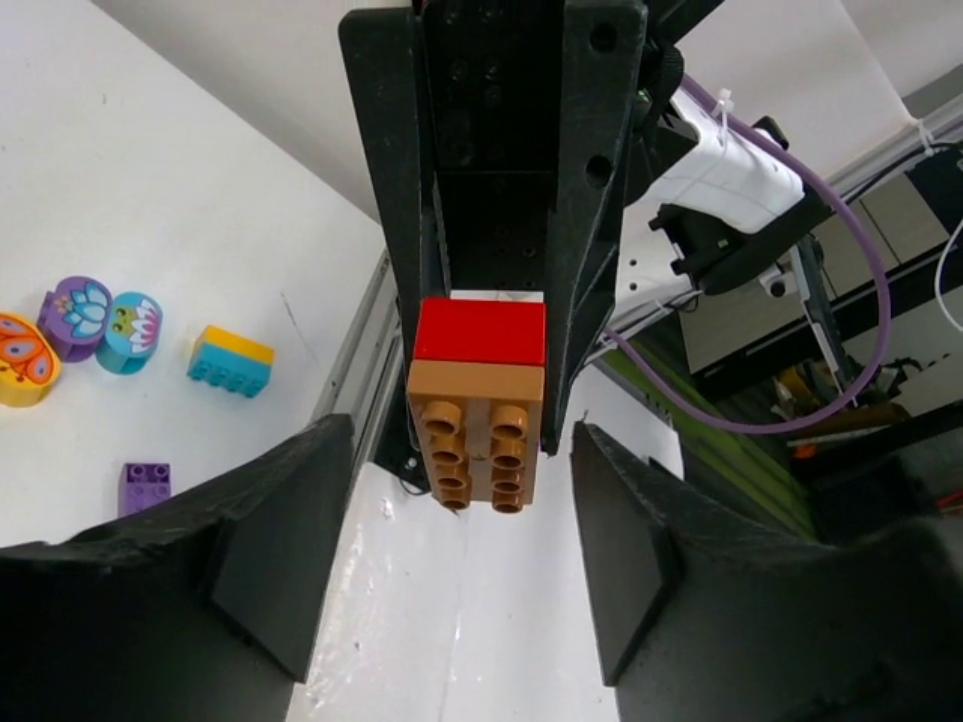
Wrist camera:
**Question:** When a scanner sweeps this picture from top to bottom, does it reach the purple brick at pixel (145, 482) later than the blue-and-yellow brick at pixel (232, 361)?
**Answer:** yes

**Question:** If a tool sits on the right side of the blue-and-yellow brick at pixel (232, 361) in the camera's view and pushes it sideways, will the blue-and-yellow brick at pixel (232, 361) move away from the gripper?
**Answer:** yes

**Question:** To line up the gripper with the blue-and-yellow brick at pixel (232, 361), which way, left or right, should the blue-and-yellow brick at pixel (232, 361) be moved in the camera's view?
**Answer:** right

